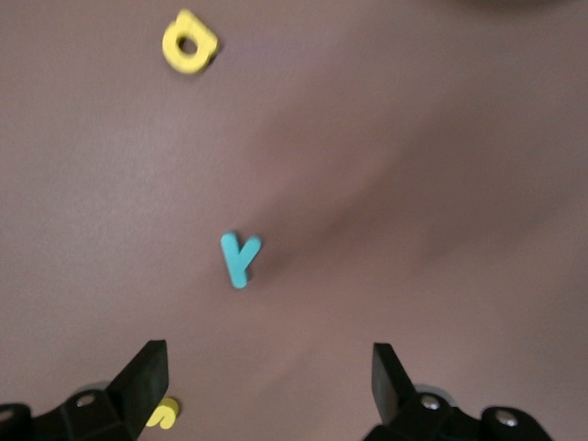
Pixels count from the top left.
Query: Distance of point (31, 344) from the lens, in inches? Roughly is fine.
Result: 9 in.
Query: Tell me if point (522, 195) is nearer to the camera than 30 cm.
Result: Yes.
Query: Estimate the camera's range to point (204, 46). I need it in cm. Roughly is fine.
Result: 19 cm.
